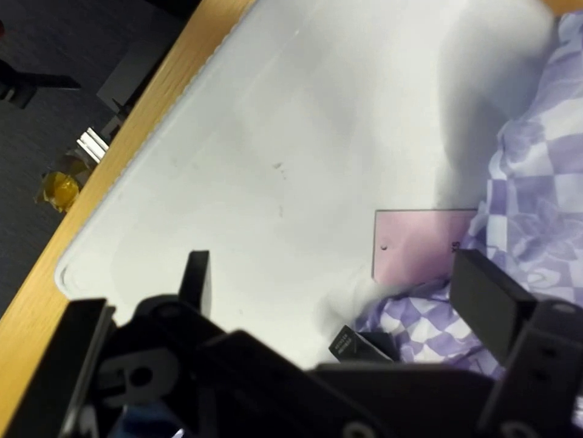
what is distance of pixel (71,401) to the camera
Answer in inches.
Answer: 3.0
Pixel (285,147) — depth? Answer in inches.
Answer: 8.9
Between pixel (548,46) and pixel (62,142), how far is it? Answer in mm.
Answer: 1198
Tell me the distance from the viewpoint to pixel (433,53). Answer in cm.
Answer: 20.9
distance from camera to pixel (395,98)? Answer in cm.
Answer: 21.7
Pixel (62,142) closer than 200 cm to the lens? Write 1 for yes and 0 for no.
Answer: 1
